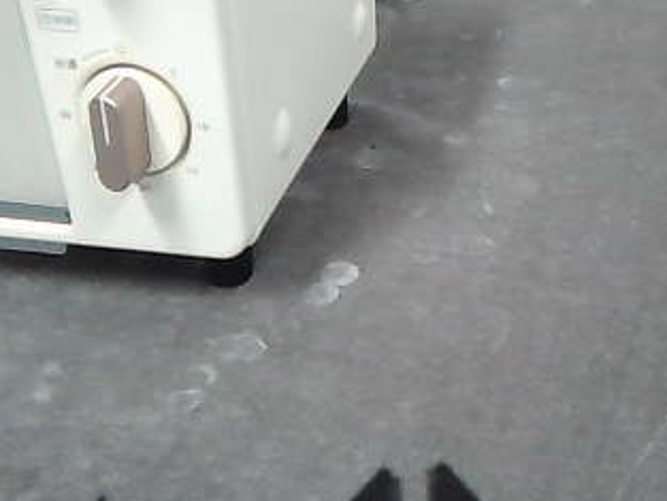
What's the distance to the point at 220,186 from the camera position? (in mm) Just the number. 323
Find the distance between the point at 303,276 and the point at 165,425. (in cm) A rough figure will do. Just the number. 9
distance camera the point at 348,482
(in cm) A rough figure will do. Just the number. 28
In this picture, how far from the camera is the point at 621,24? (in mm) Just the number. 598
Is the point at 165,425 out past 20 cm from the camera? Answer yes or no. Yes
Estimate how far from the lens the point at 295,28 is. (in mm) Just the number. 360
